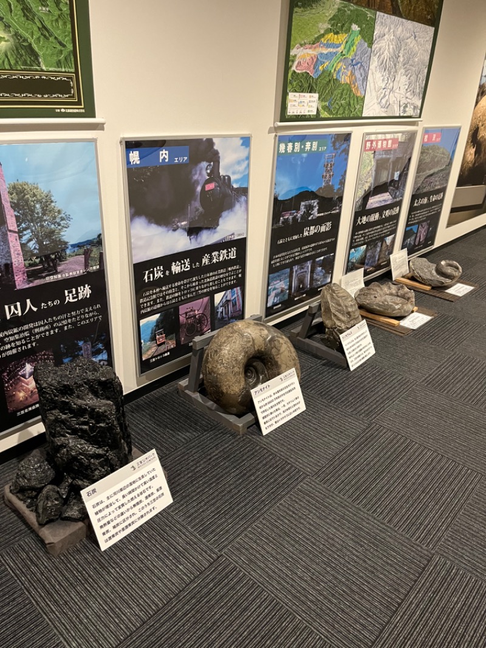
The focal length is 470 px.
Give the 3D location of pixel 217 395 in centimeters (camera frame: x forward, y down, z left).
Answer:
(236, 36, 13)

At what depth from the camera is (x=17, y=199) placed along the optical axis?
1809 mm

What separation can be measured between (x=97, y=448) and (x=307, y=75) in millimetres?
2330

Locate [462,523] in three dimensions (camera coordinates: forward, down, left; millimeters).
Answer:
(1943, 817, -900)

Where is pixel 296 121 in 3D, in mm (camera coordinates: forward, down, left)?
(2797, -1198, -314)

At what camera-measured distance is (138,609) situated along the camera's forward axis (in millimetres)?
1564

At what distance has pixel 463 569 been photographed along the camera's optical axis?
1.75 meters

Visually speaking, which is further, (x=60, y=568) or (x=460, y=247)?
(x=460, y=247)

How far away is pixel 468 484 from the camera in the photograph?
7.02ft

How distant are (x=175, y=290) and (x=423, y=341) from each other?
6.18 feet

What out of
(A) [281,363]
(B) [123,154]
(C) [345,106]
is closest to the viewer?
(B) [123,154]

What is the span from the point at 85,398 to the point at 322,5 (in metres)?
2.47

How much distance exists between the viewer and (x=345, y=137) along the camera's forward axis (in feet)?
10.6

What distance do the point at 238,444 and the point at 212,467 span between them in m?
0.20

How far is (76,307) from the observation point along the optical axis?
83.7 inches

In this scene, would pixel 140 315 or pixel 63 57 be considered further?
pixel 140 315

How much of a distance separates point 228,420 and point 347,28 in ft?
8.08

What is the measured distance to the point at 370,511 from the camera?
6.50ft

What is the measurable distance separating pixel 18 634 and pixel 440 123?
4.71 metres

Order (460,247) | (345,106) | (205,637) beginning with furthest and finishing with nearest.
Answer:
(460,247) → (345,106) → (205,637)

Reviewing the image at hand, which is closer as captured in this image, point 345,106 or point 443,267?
point 345,106

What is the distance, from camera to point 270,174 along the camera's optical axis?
282cm

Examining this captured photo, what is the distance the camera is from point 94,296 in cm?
218
